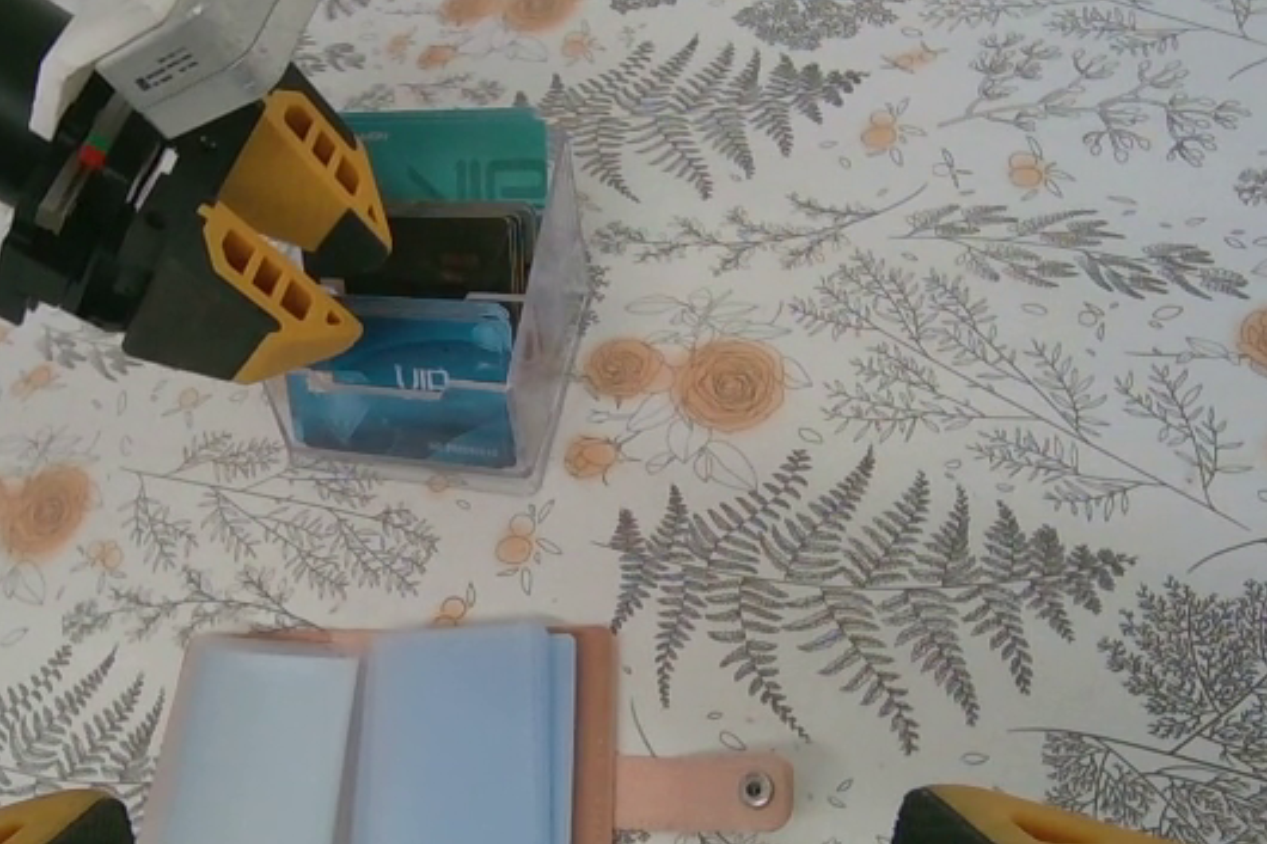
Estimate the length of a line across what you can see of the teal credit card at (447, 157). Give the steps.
Real size: about 3.1 cm
Endpoints: (447, 111), (447, 199)
Apparent size = 199 - 111 = 88 px
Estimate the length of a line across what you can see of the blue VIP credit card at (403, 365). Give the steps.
Real size: about 5.9 cm
Endpoints: (401, 458), (405, 300)
Apparent size = sqrt((405 - 401)^2 + (458 - 300)^2) = 158 px
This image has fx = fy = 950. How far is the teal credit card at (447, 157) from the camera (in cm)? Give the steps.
Distance = focal length * real size / apparent size = 950 * 3.1 / 88 = 33.5 cm
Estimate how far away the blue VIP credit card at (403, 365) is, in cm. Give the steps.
Distance = focal length * real size / apparent size = 950 * 5.9 / 158 = 35.5 cm
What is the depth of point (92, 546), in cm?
39.1
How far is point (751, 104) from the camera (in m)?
0.405
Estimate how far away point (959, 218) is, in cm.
35.1
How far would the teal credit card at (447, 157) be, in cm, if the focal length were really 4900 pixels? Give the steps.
Distance = focal length * real size / apparent size = 4900 * 3.1 / 88 = 172.6 cm
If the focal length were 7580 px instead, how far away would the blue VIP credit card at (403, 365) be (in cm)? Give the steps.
Distance = focal length * real size / apparent size = 7580 * 5.9 / 158 = 283.1 cm
